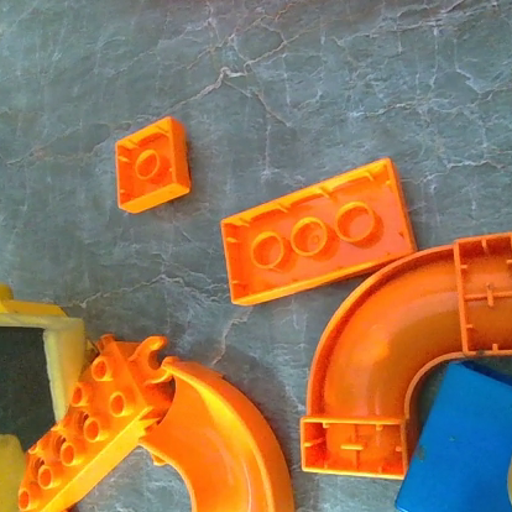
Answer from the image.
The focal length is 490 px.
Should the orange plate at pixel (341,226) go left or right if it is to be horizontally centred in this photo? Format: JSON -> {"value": "left"}
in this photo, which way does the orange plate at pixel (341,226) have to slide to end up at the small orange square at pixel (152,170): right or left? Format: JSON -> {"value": "left"}
